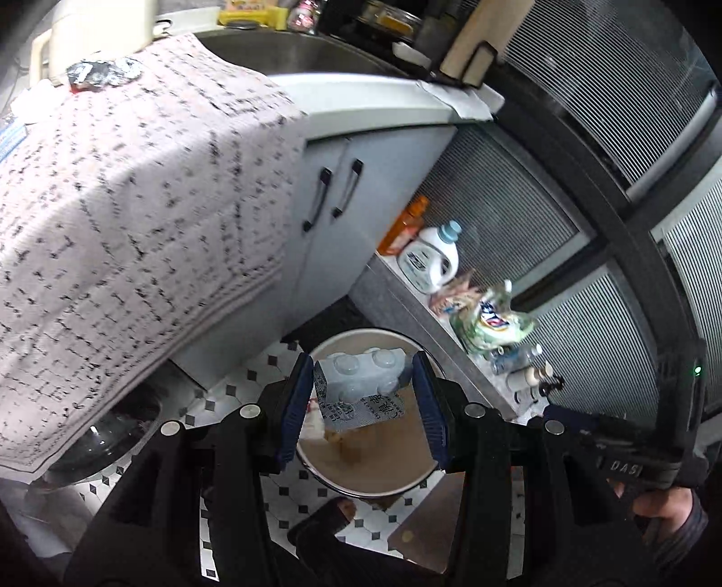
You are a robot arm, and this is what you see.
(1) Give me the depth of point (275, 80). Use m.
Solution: 0.226 m.
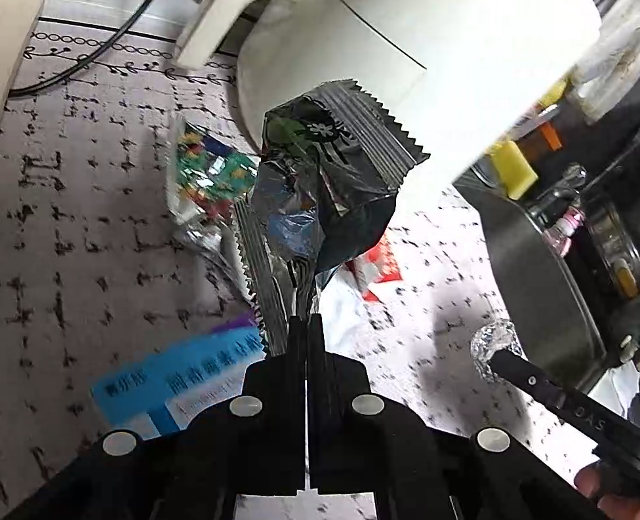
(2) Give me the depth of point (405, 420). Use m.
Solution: 0.078 m.
